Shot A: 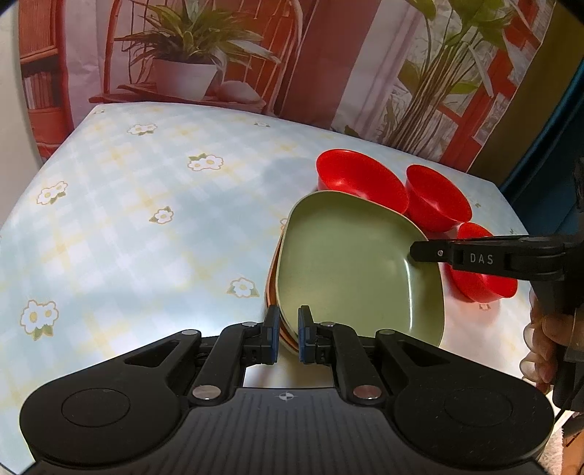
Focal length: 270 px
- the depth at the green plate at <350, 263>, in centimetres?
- 22.2 cm
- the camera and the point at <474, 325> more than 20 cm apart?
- Yes
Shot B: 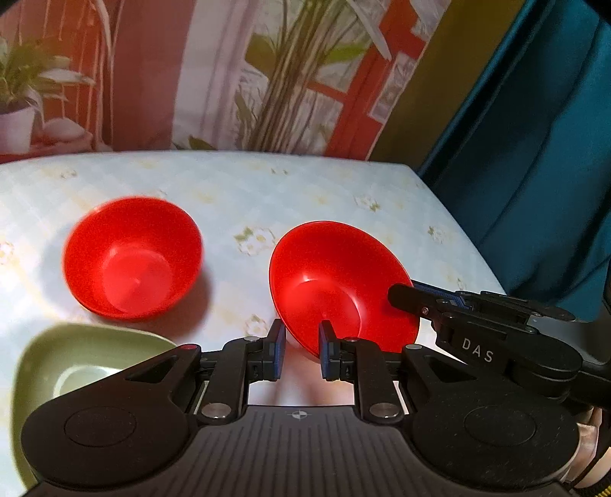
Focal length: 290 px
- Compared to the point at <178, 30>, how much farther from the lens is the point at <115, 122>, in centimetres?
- 8.4 cm
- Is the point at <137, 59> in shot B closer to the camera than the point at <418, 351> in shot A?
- No
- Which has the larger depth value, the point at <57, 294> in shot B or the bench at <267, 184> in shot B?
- The bench at <267, 184> in shot B
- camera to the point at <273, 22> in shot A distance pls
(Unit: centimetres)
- 37.7 cm
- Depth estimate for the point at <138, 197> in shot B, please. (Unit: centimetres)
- 23.0 cm
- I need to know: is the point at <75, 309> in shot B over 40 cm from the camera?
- No
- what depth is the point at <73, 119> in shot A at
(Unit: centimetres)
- 48.5 cm
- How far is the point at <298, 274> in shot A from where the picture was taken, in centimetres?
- 19.9 cm
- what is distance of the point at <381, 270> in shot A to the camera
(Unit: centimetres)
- 23.0 cm
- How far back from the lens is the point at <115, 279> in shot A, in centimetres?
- 20.8 cm
